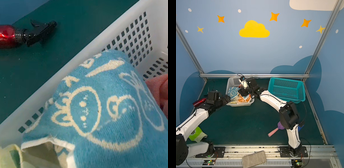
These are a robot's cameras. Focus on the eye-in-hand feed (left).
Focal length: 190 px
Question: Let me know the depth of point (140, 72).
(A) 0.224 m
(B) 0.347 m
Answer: B

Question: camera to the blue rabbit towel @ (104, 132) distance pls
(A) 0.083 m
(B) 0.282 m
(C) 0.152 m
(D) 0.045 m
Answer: C

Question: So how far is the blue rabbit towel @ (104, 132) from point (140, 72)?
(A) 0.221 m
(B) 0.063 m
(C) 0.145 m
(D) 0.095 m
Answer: A

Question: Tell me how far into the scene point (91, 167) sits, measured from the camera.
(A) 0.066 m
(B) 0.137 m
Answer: B

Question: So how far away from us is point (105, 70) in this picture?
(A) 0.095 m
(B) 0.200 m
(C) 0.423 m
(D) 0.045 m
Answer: B

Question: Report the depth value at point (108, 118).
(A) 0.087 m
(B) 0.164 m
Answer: B

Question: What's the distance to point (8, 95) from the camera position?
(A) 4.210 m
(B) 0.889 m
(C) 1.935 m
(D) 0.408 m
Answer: D

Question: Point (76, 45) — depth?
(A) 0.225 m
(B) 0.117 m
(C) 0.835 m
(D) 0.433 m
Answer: D

